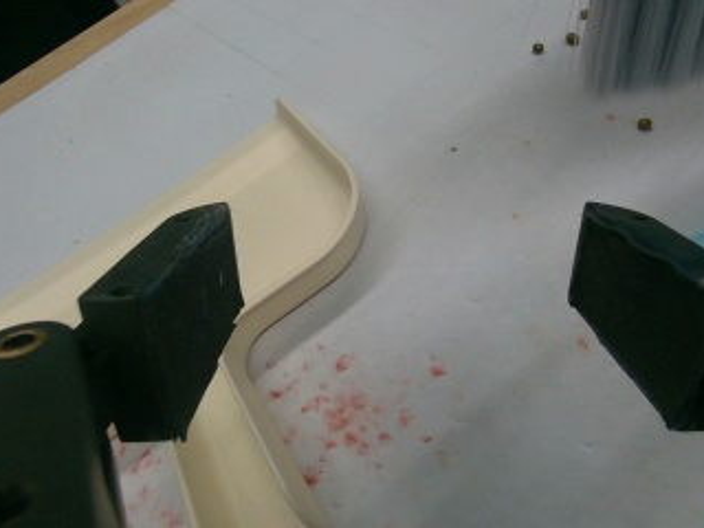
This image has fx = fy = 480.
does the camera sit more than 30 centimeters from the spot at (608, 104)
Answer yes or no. no
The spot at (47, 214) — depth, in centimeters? around 25.9 centimeters
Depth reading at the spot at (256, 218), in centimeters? around 20.9 centimeters
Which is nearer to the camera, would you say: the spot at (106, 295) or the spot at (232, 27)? the spot at (106, 295)
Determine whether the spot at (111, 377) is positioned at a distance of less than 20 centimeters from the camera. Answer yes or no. yes
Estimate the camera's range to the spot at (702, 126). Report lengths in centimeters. around 17.0 centimeters
